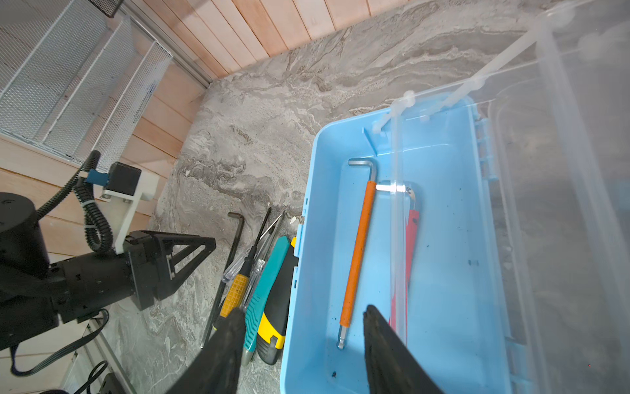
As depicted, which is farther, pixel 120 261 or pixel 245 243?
pixel 245 243

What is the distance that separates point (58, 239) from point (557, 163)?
2.902ft

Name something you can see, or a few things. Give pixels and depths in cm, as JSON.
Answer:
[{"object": "orange-sleeved hex key", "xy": [358, 255], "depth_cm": 25.0}]

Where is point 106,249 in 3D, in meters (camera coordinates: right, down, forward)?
(-0.202, 0.054, 0.230)

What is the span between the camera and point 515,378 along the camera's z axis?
12.2 cm

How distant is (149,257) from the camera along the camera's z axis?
24.2cm

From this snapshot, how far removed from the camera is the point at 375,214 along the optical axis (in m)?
0.27

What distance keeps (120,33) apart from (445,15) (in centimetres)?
66.7

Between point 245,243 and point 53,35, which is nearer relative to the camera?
point 245,243

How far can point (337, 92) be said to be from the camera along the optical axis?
38.1 cm

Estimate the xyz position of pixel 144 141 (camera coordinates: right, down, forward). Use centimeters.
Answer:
(-45.8, -14.5, 64.8)

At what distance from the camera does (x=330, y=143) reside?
27.9 cm

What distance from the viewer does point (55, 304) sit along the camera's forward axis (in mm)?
196

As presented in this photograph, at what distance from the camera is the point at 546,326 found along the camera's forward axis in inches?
6.56

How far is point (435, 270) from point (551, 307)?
0.08 meters

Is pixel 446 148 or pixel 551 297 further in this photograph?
pixel 446 148

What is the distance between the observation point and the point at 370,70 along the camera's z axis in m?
0.36

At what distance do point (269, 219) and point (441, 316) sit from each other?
25.0 cm
